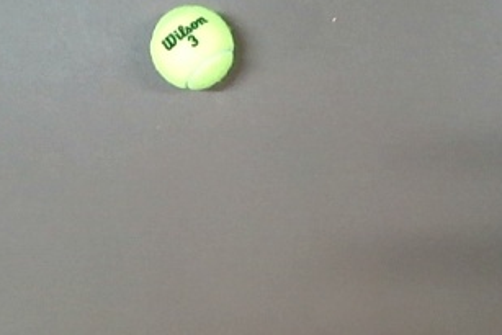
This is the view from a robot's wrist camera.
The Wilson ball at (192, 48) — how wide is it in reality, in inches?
I'd estimate 2.7 in.
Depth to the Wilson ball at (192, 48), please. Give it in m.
Estimated at 0.503 m.
